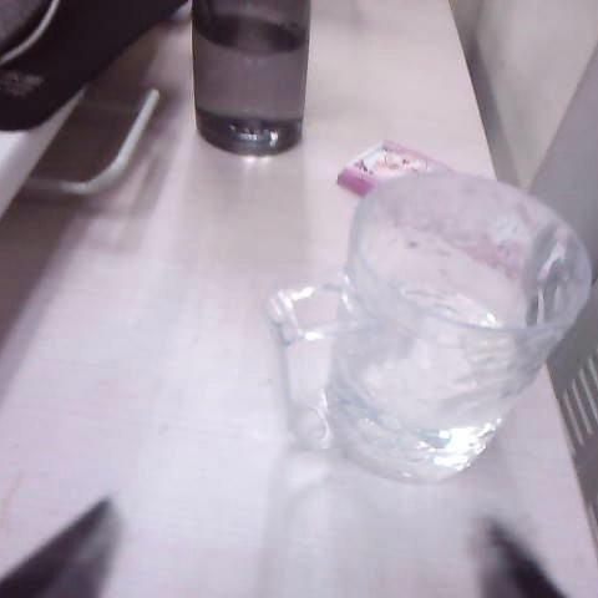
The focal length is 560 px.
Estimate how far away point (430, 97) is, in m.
0.460
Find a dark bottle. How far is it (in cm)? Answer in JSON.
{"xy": [251, 74], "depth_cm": 33.3}
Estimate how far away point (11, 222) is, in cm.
29.4
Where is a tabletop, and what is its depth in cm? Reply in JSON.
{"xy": [165, 374], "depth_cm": 24.4}
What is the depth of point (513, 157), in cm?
45.5
